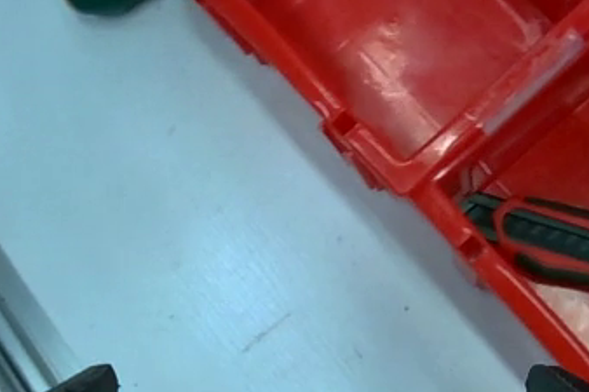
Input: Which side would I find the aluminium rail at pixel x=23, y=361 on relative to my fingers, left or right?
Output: Left.
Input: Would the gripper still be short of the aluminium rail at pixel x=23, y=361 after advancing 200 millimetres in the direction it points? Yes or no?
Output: No.
